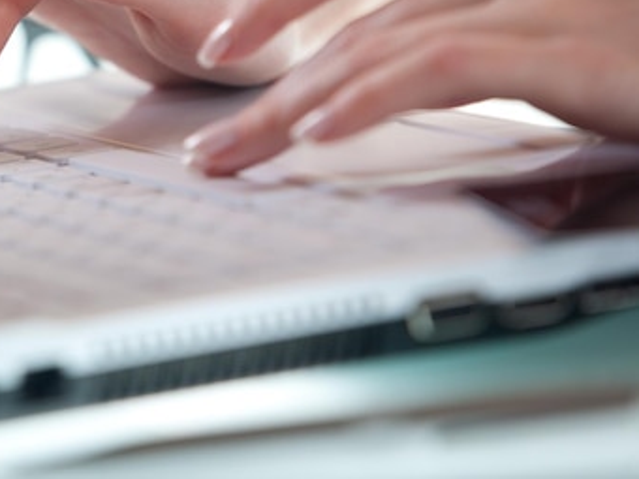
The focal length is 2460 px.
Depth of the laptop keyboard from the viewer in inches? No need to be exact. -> 24 inches
